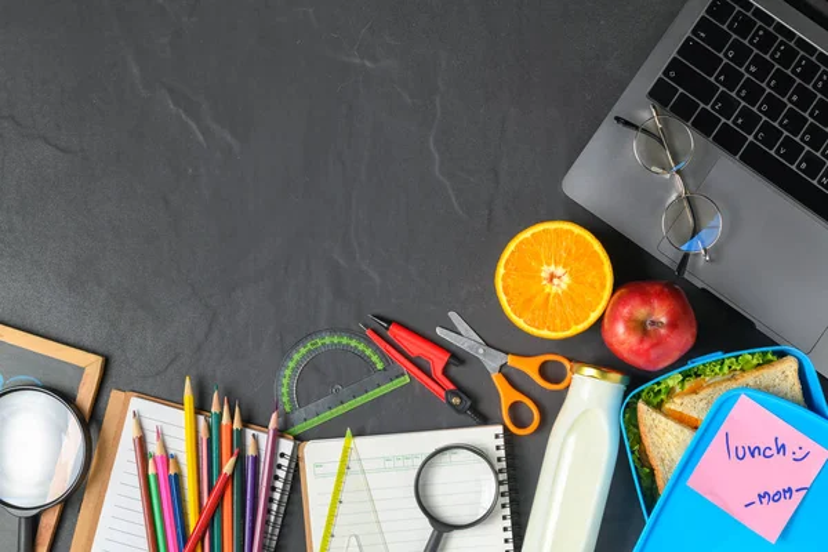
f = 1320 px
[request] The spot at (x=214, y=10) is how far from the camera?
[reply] 111.9 cm
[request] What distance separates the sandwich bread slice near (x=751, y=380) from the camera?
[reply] 102.3 cm
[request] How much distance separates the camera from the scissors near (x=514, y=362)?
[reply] 107.1 cm
